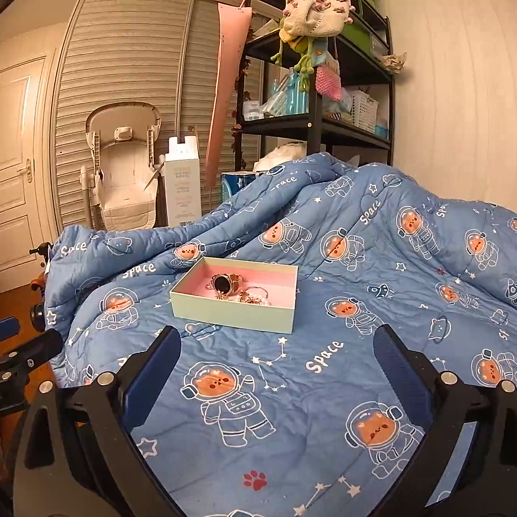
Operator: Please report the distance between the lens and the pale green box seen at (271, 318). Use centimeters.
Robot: Its depth is about 35.7 cm.
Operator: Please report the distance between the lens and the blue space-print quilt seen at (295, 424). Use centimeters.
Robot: Its depth is about 21.7 cm.
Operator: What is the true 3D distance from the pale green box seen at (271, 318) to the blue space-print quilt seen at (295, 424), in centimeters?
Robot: They're about 16.7 cm apart.
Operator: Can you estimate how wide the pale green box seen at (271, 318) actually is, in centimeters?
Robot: Maybe 22.4 cm.
